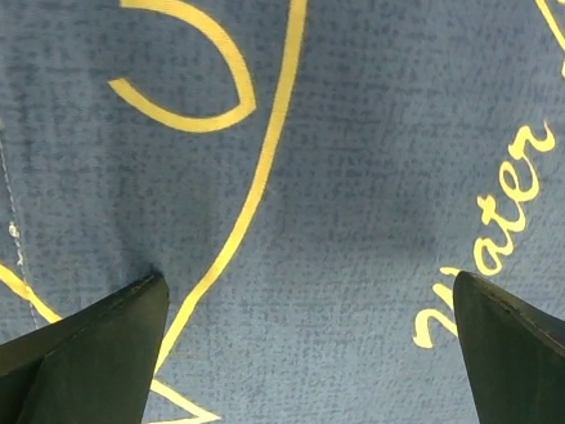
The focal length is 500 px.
[request] Estimate the distance between the camera and the surface at (341, 22). Spell it out.
[reply] twelve centimetres
[request] In this picture, how far from the camera is the surface at (560, 395)? Spell it out.
[reply] eight centimetres
[request] Given the surface at (483, 59) and the surface at (247, 307), return the one farther from the camera.
[reply] the surface at (247, 307)
[request] Which is at less depth: the surface at (200, 26) or the surface at (166, 387)?
[reply] the surface at (200, 26)
[request] What's the depth of the surface at (505, 236) in this frame? Spell it out.
[reply] sixteen centimetres
